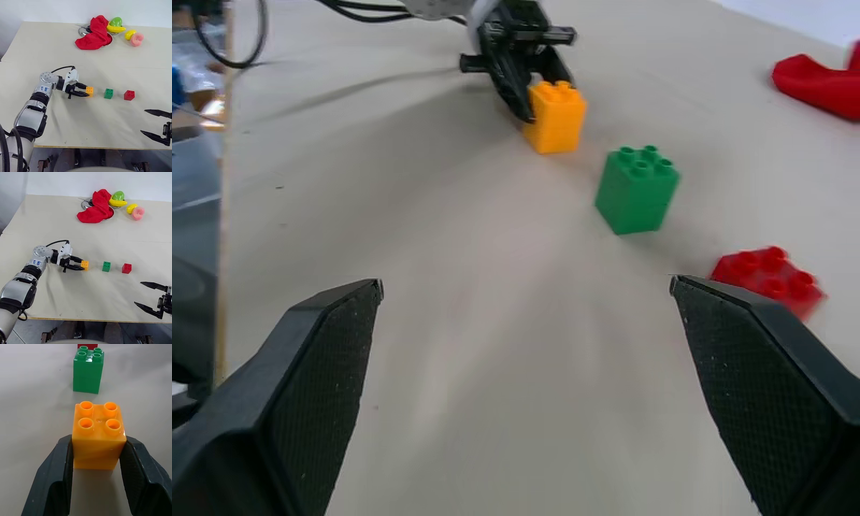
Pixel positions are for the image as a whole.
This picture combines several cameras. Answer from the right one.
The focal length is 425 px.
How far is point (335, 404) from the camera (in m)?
0.073
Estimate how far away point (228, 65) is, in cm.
37.3
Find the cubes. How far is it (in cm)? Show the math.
Position in the image: (636, 190)
Opposite edges: (621, 234), (651, 145)
Apparent size = √((651 − 621)² + (234 − 145)²) = 94 px
Real size ≈ 5.3 cm
Distance from the camera = focal length × real size ÷ apparent size = 425 × 5.3 ÷ 94 = 24.0 cm
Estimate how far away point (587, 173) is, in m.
0.292
